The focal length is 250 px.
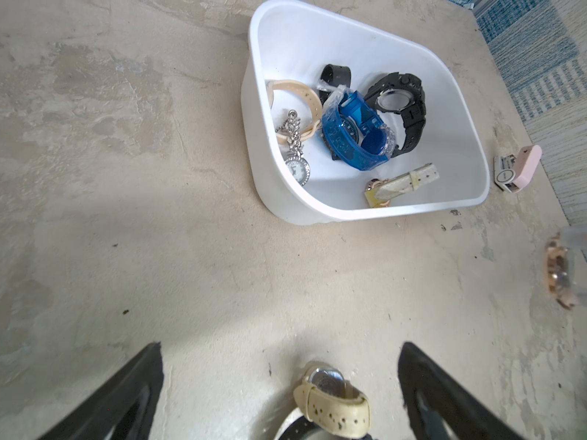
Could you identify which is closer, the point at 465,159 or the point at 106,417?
the point at 106,417

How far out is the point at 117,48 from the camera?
0.18 m

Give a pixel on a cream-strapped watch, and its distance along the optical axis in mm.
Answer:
(330, 403), 143 mm

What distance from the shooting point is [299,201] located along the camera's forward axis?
0.480 ft

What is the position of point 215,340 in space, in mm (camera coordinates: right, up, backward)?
(-52, -74, -162)

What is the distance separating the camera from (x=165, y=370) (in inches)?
5.74

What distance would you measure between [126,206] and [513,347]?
43.0 cm

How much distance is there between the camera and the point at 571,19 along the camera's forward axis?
469mm

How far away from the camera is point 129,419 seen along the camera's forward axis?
0.254ft

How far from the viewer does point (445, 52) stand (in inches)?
17.51

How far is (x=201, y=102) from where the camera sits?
200 millimetres

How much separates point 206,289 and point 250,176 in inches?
3.54

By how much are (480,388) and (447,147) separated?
241 mm

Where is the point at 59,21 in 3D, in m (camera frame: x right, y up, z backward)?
(-0.167, 0.134, -0.164)

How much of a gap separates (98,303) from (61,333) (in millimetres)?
20

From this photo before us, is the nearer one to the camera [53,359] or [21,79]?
[53,359]

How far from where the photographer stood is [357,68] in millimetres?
257

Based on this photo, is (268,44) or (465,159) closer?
(268,44)
